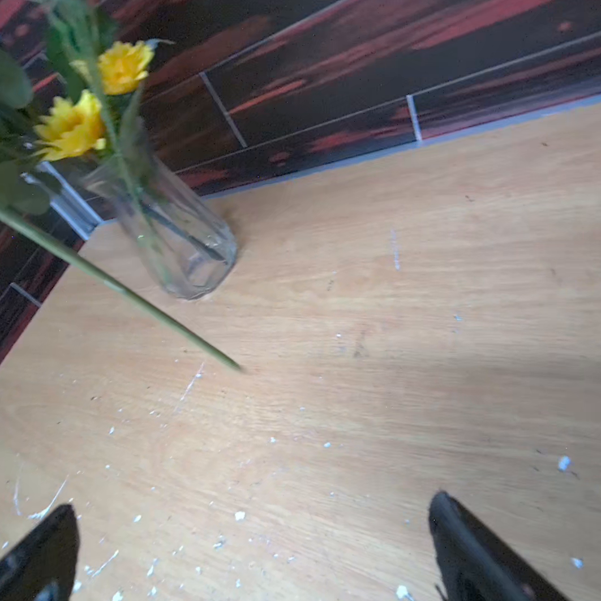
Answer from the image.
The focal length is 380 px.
compared to the vase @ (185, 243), the yellow sunflower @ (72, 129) is more to the left in this shot.
In image terms, the vertical direction the vase must move to reach the yellow sunflower is up.
